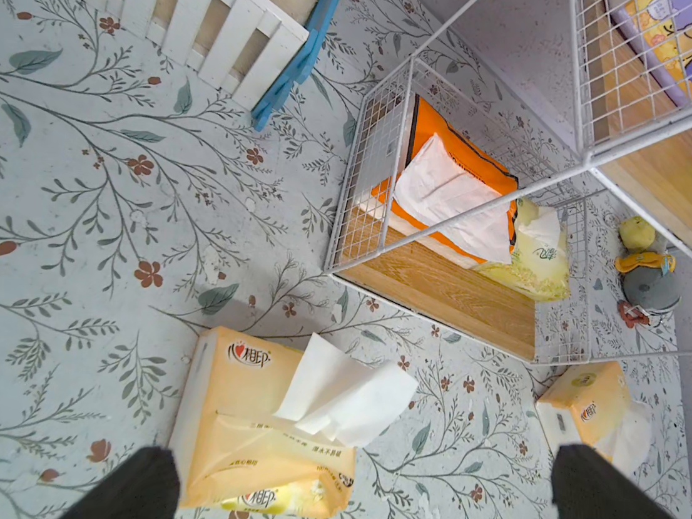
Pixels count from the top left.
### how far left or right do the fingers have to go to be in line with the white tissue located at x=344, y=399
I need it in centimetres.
left 2.0 cm

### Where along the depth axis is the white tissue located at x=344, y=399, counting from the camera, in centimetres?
26.3 cm

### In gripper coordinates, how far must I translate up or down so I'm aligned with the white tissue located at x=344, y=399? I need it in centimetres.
down 11.9 cm

